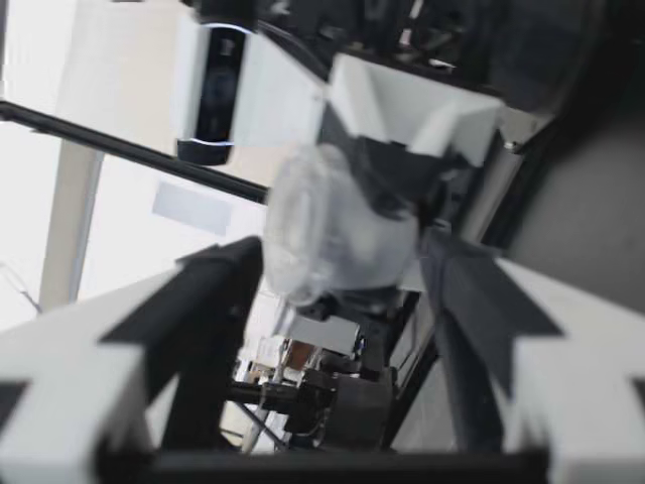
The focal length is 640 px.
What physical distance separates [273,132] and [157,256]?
3.045 m

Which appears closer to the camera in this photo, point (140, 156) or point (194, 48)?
point (194, 48)

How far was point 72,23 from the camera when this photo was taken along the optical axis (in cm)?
242.5

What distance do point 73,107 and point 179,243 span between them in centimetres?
93.6

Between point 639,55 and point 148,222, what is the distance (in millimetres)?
2935

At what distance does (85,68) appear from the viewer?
2.475m

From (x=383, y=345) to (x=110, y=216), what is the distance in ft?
8.202

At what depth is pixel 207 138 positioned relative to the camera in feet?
1.101

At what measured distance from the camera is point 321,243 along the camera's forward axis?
18.8 centimetres

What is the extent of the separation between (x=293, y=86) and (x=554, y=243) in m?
0.315

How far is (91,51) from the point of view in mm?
2458

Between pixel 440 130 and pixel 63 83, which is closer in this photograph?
pixel 440 130

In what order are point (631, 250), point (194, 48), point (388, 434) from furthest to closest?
point (388, 434) → point (631, 250) → point (194, 48)

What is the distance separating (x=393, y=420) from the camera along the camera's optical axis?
848 millimetres

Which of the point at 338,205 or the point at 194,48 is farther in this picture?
the point at 194,48

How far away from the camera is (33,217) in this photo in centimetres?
320.3

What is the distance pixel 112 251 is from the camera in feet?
10.720

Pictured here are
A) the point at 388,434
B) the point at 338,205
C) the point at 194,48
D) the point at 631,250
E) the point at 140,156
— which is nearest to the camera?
the point at 338,205

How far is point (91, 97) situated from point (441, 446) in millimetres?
2265

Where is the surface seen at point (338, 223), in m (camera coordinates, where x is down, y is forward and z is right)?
(-0.008, 0.189, 0.005)

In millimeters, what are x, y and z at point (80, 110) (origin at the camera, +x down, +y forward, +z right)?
(-554, 2520, -941)

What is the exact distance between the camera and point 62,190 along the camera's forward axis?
3.158 metres

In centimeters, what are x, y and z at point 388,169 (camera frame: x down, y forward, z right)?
(-2.5, 19.6, 2.1)
